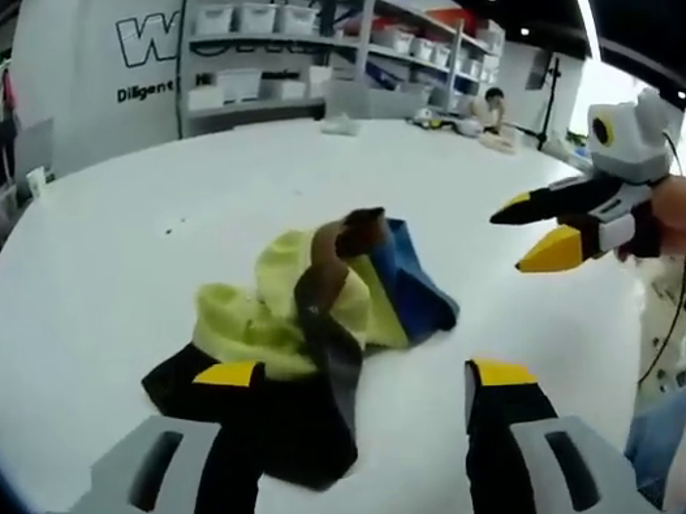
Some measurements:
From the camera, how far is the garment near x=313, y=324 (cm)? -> Roughly 14.6 cm
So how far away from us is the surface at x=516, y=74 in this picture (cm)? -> Roughly 362.0 cm
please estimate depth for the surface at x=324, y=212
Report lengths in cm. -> Roughly 42.2 cm
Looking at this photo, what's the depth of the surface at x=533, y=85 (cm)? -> Roughly 133.5 cm
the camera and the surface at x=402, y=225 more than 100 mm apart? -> Yes
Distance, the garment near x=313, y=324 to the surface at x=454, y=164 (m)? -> Roughly 0.727 m
